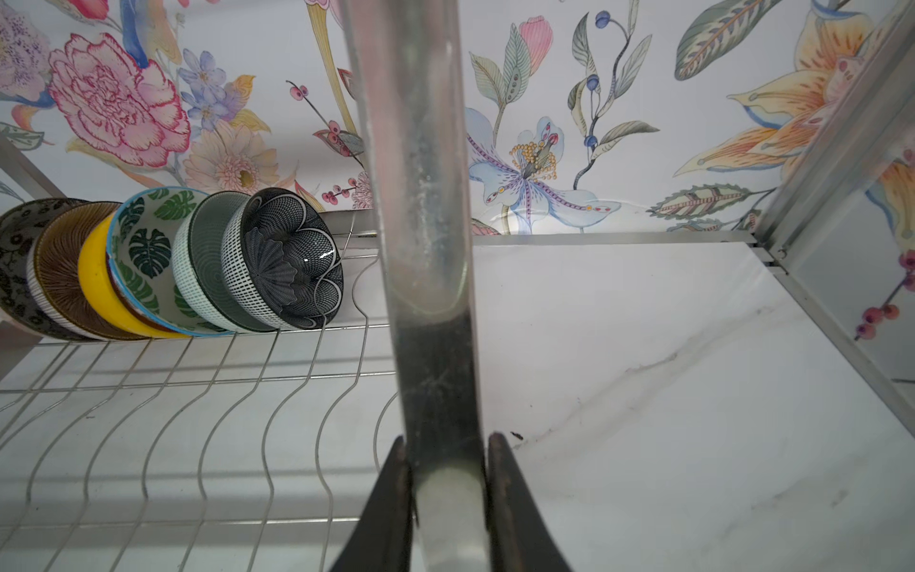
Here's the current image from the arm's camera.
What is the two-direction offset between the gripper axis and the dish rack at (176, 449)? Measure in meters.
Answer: left by 0.207, down by 0.132
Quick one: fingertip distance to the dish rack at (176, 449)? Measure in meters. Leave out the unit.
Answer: 0.264
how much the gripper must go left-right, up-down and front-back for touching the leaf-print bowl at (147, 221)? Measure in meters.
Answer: left by 0.229, up by 0.013, forward by 0.169
